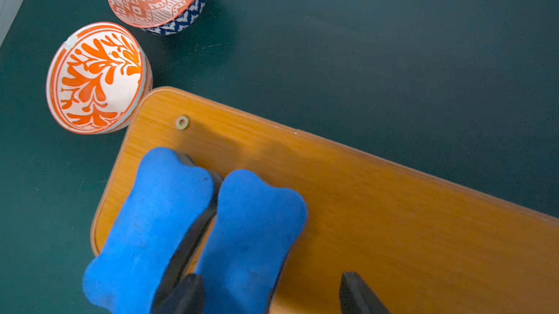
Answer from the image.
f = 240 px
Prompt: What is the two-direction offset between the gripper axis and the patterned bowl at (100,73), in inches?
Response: 7.9 inches to the left; 1.5 inches up.

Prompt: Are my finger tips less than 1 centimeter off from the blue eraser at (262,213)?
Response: Nope.

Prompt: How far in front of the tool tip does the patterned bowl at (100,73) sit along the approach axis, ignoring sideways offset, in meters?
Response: 0.237 meters.

